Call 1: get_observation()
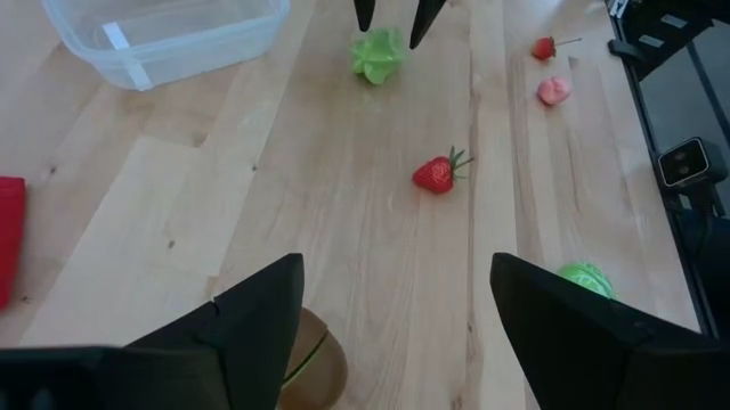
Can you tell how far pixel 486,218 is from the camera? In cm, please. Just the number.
33.3

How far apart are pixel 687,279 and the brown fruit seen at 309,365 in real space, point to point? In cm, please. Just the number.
37.8

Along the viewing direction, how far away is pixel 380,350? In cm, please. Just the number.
25.9

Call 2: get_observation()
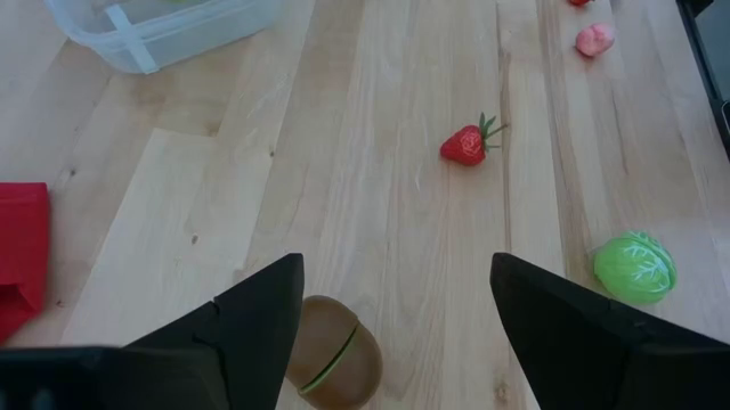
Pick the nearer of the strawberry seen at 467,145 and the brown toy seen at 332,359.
brown toy

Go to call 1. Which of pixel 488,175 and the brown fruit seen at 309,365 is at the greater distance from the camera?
pixel 488,175

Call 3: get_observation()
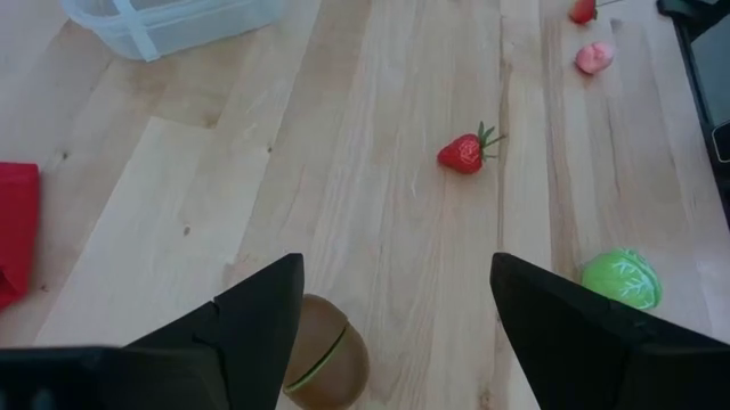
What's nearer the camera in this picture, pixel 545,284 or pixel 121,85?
pixel 545,284

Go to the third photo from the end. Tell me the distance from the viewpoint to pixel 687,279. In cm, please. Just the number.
35.8

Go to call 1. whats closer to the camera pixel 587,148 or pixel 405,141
pixel 405,141

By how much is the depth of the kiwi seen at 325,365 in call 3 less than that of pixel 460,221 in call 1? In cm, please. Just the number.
13.4

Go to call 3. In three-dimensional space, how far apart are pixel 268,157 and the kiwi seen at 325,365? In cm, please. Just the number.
16.0

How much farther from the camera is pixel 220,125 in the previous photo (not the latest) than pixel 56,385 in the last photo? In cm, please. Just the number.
25.5

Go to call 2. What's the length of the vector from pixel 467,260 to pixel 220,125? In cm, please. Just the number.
21.7

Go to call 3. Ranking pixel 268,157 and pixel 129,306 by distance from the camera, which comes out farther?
pixel 268,157

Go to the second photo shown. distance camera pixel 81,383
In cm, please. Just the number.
3.5

